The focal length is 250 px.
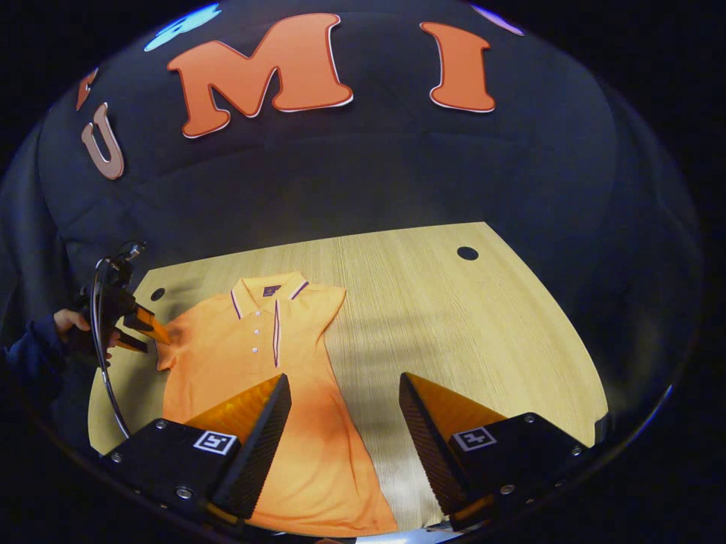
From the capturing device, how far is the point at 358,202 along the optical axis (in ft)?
1.778

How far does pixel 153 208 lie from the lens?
438 mm

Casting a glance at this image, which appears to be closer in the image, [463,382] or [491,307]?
[463,382]

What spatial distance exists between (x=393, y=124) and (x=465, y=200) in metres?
0.290

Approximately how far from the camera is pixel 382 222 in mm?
603

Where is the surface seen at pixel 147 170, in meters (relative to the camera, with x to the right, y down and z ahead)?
(-0.494, -0.283, 0.348)

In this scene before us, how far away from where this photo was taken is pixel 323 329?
372mm

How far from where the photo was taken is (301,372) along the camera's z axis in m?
0.311

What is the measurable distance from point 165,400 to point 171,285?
379mm

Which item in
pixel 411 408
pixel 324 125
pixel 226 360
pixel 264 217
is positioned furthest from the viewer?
pixel 264 217

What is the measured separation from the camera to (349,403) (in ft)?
0.911

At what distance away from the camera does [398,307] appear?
416mm

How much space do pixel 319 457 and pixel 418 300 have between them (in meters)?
0.327

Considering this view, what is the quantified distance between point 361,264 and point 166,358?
45.9cm

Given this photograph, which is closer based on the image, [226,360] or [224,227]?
[226,360]

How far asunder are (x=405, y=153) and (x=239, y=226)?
0.435 m

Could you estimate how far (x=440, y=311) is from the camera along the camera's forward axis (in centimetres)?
40.0

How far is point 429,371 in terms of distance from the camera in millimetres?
312

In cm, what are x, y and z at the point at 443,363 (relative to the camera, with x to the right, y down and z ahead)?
(12.1, 15.0, 32.0)

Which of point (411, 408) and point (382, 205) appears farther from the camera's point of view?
point (382, 205)

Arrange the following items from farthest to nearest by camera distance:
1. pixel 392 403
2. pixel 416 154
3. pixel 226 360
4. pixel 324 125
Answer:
pixel 416 154 > pixel 324 125 > pixel 226 360 > pixel 392 403

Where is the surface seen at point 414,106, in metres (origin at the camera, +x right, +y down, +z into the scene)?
(0.109, -0.363, 0.360)

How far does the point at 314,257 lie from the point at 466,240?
0.374 metres
